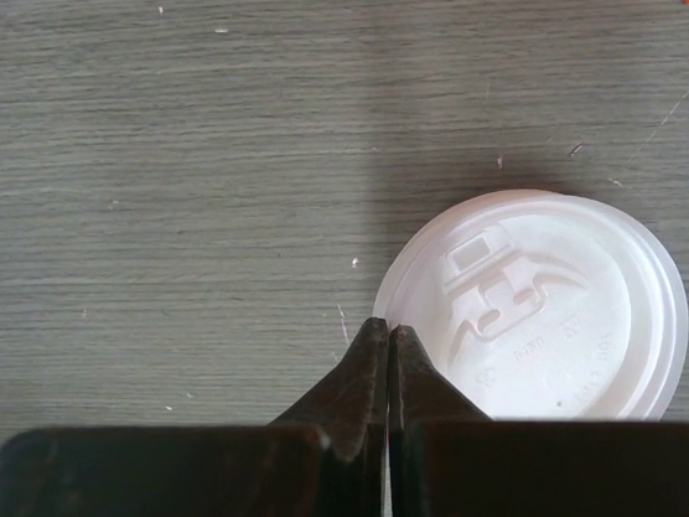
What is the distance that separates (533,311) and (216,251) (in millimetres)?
118

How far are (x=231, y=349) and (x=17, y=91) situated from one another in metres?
0.121

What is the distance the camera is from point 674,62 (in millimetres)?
160

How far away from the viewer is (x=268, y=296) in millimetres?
208

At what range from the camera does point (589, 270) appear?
0.500 ft

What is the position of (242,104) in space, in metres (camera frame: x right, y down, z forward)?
(-0.035, -0.053, 0.191)

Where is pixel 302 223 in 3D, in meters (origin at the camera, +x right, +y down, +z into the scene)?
(-0.014, -0.012, 0.198)

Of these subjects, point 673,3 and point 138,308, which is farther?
point 138,308

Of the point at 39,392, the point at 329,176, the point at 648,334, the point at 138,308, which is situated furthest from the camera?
the point at 39,392

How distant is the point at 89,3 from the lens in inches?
7.58

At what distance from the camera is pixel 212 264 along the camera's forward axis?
20.9cm

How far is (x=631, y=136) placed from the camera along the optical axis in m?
0.168

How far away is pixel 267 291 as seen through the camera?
0.682ft

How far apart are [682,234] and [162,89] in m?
0.187

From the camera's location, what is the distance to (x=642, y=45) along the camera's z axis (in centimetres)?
16.0

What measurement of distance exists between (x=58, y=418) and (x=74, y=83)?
141 mm

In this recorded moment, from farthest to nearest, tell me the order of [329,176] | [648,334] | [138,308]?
[138,308]
[329,176]
[648,334]

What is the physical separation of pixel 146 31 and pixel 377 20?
7.9cm

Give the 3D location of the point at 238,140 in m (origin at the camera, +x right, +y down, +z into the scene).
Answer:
(-0.037, -0.041, 0.195)

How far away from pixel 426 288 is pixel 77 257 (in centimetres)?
14.2

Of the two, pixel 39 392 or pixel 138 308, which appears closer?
pixel 138 308

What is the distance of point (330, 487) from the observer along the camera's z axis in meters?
0.045
